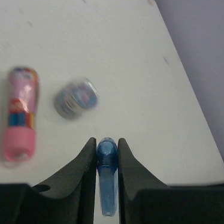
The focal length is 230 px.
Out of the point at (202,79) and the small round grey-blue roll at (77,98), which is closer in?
The small round grey-blue roll at (77,98) is closer to the camera.
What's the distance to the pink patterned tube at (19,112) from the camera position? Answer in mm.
I'd estimate 315 mm.
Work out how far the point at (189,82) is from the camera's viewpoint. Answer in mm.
About 782 mm.
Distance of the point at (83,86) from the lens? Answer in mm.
It's about 391 mm away.
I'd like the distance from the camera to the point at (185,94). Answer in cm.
73.1 cm.
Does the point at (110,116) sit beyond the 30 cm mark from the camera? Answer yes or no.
Yes.
